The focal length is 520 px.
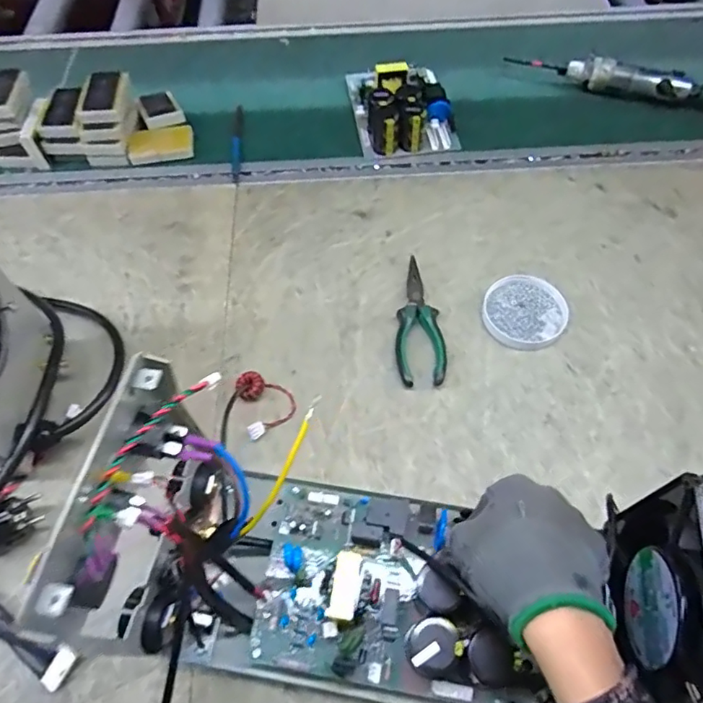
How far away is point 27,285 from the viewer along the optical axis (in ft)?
1.991

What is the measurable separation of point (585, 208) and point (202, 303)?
472 millimetres

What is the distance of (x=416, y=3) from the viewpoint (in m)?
0.888

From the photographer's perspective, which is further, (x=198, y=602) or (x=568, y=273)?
(x=568, y=273)

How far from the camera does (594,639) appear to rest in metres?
0.261

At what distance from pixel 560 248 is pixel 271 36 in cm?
59.2

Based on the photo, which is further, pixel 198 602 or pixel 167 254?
pixel 167 254

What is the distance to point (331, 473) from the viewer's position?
483mm

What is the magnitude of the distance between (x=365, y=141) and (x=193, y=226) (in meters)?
0.256

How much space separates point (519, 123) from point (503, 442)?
477 millimetres

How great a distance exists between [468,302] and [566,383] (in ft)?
0.443

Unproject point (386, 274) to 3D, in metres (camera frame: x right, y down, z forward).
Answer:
(0.041, -0.089, 0.601)

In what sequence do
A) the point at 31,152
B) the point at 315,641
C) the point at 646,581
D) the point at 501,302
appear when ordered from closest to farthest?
the point at 646,581 < the point at 315,641 < the point at 501,302 < the point at 31,152

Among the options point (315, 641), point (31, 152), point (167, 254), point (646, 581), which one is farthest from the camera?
point (31, 152)

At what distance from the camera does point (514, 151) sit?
69.9cm

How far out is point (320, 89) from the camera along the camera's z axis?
0.795m

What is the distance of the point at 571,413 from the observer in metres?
0.506

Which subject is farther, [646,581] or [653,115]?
[653,115]

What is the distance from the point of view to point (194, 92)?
792mm

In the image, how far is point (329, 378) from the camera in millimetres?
535

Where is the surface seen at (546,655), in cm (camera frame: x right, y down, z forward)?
(9.9, 15.4, 25.7)

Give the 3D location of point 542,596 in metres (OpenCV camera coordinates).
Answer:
(0.101, 0.130, 0.269)

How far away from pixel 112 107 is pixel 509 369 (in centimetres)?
57.3
